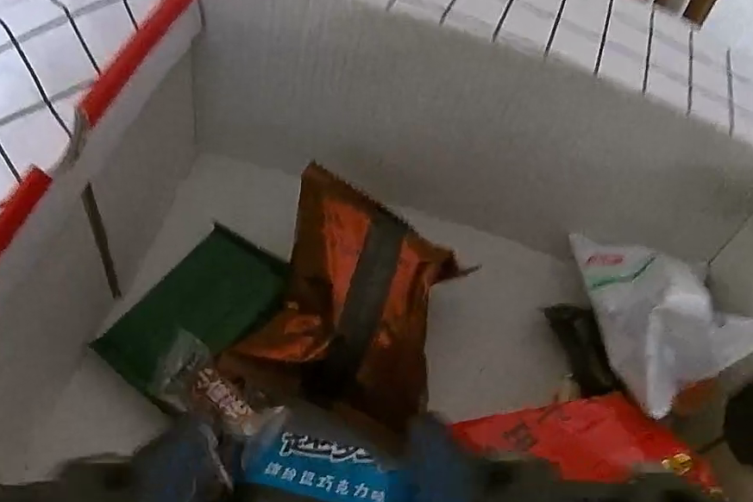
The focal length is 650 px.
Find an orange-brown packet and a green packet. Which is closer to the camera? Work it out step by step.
Orange-brown packet: pixel (357, 301), depth ≈ 23.5 cm
Green packet: pixel (202, 305), depth ≈ 27.2 cm
Depths: 23.5 < 27.2
Closer: orange-brown packet
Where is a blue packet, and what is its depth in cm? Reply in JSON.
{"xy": [324, 466], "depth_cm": 21.4}
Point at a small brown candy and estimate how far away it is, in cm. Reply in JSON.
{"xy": [219, 391], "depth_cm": 23.1}
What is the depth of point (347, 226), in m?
0.254
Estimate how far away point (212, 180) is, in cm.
31.8
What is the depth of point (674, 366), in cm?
18.8
